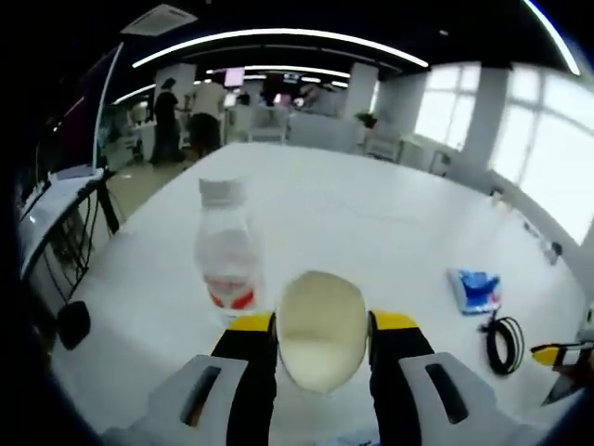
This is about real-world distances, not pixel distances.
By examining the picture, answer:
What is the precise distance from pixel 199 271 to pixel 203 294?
0.143ft

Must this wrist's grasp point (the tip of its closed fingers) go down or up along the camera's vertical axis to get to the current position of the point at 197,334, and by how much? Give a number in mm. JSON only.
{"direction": "down", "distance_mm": 74}

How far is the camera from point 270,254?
31.1cm

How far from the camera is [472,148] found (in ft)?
6.744

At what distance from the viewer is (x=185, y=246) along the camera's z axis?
28.6cm

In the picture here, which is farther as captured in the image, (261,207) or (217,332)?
(261,207)

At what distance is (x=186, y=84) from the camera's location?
3.031 m

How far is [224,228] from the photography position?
0.393 ft

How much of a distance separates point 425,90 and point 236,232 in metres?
4.792

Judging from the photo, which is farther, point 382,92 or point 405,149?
point 382,92

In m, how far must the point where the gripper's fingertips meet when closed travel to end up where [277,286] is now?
0.149

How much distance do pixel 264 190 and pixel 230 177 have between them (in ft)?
0.475

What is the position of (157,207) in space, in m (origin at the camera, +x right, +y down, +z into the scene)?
(-0.385, -0.051, 0.360)

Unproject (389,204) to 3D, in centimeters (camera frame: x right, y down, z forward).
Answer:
(20.5, -6.7, 52.9)

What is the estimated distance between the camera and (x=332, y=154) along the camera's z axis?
90.1cm

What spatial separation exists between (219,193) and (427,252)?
405 millimetres

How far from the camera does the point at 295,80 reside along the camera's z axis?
245.1 cm

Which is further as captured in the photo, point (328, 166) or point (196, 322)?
point (328, 166)

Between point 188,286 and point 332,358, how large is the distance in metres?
0.235

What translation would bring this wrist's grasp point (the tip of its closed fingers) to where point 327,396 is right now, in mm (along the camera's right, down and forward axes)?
(13, 122, 24)

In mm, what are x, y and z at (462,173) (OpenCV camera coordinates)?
(2225, -843, 2317)

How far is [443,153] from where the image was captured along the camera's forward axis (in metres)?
2.400

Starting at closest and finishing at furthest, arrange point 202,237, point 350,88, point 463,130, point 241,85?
point 202,237 → point 463,130 → point 241,85 → point 350,88

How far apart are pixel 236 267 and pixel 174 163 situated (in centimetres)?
357.9

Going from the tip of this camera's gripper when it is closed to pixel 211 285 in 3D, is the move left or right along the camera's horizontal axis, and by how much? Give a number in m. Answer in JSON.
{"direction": "left", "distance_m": 0.080}

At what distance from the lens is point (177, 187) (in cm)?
45.1

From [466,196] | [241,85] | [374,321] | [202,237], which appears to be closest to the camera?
[374,321]
